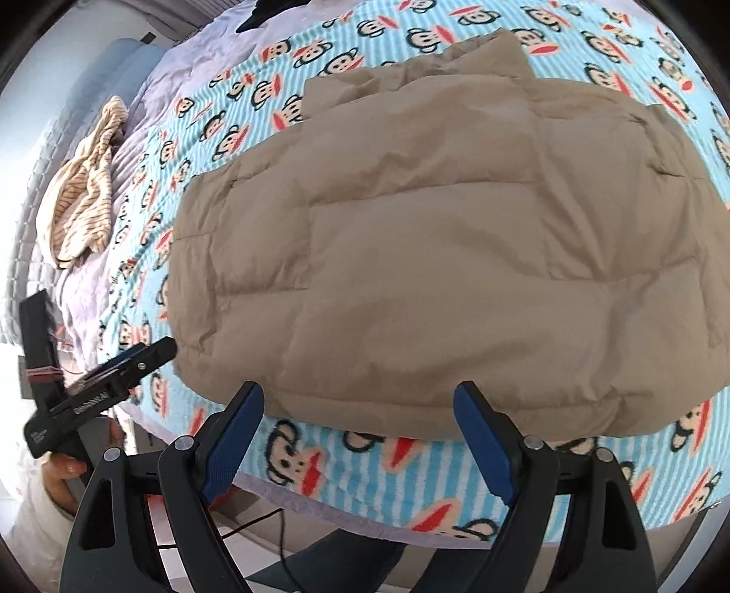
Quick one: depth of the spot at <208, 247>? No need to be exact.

9 in

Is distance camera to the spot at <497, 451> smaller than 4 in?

yes

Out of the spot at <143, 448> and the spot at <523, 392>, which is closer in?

the spot at <523, 392>

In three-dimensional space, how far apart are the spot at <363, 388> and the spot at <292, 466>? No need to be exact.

5 in

